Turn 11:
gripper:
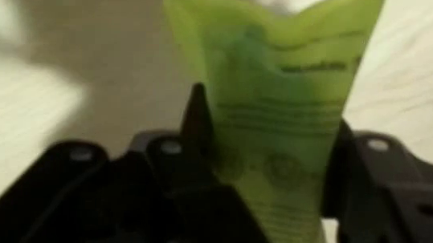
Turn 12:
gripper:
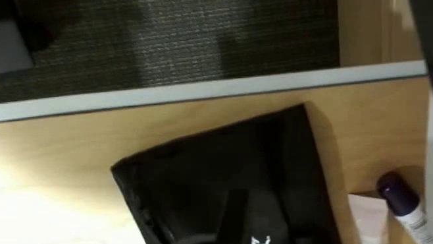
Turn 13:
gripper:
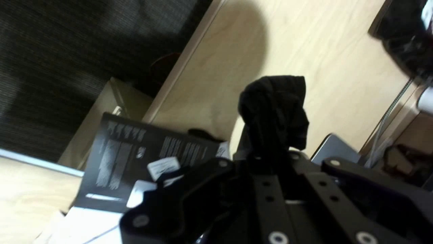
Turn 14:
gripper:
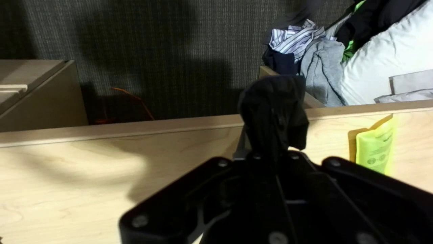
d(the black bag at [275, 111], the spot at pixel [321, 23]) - 103.2 cm
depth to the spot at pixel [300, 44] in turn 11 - 14.0 cm
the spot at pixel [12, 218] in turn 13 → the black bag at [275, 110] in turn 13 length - 42.6 cm
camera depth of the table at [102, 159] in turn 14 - 25.3 cm
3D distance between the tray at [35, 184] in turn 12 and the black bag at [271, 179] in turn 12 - 12.3 cm
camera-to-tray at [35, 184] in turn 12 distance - 26.8 cm
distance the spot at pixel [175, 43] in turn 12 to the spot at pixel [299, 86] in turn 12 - 71.9 cm
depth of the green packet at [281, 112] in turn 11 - 14.2 cm
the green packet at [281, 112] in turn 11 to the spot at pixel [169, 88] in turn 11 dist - 21.2 cm
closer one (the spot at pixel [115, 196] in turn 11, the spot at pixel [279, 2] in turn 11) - the spot at pixel [115, 196] in turn 11
